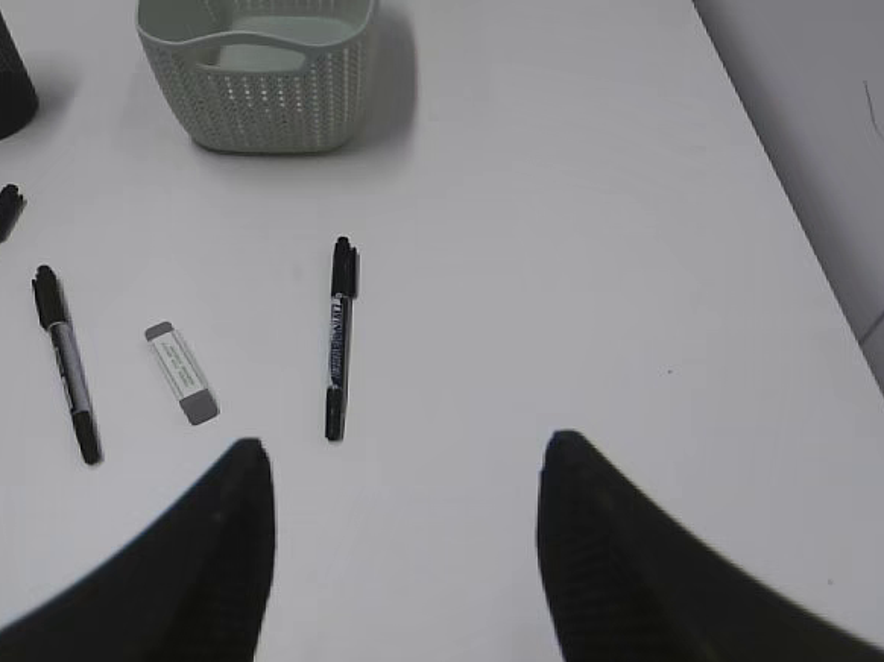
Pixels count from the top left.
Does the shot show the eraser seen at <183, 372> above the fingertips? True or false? True.
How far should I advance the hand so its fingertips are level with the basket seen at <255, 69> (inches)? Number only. 15.4
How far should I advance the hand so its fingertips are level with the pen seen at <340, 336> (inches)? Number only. 10.8
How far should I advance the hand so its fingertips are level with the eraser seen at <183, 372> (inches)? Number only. 9.8
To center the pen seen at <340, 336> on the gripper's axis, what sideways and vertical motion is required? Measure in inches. left: 1.3, down: 3.8
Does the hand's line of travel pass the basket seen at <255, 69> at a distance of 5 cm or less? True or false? False.
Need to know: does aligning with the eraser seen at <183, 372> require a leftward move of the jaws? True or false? True.
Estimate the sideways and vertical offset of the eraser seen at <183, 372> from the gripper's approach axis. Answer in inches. left: 4.5, down: 4.1
